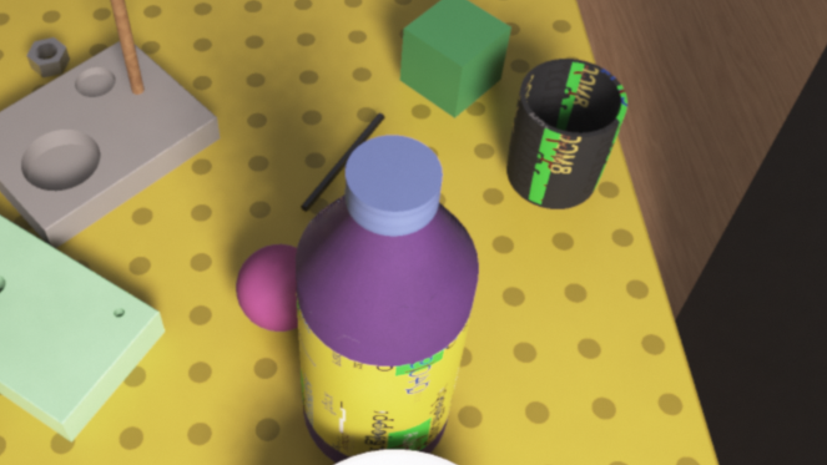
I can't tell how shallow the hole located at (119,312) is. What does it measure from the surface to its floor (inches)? 0.2
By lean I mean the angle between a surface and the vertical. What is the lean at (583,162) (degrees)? 1
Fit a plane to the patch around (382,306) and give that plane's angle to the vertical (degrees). 30
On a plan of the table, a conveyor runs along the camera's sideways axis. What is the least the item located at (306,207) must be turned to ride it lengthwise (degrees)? 59
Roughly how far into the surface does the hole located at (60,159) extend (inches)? 0.5
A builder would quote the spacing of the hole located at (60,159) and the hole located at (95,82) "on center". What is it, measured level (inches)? 2.1
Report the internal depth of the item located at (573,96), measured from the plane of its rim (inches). 2.1
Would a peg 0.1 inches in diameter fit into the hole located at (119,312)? Yes.
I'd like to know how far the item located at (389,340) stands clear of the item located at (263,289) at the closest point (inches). 0.5
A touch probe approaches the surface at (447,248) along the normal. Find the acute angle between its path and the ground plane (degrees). 30
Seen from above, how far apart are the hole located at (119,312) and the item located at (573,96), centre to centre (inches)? 9.0
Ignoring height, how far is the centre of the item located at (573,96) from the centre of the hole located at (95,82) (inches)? 9.6
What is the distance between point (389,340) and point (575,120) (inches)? 9.1
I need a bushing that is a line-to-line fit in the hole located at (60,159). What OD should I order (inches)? 1.6
